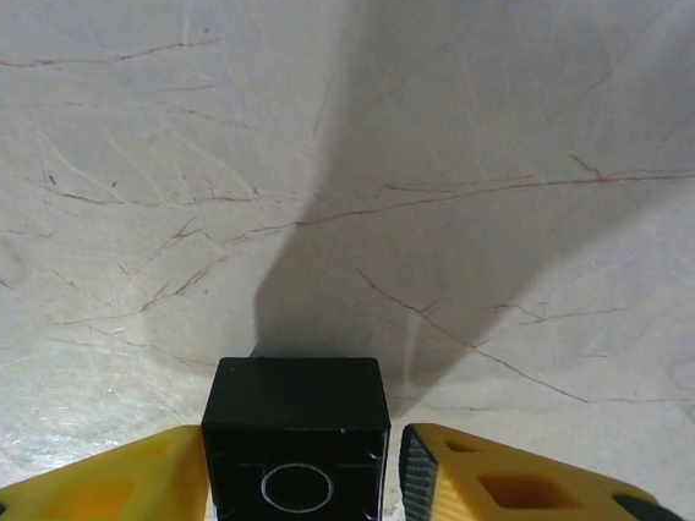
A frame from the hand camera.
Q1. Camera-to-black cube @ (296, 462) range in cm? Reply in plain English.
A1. About 8.2 centimetres from the camera.

